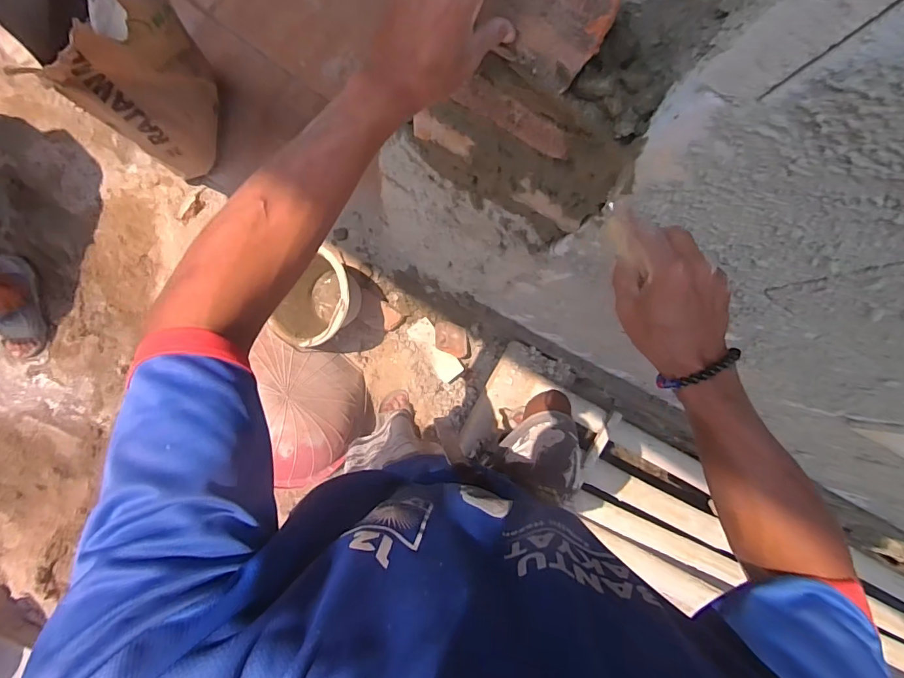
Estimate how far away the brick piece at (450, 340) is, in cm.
141.0
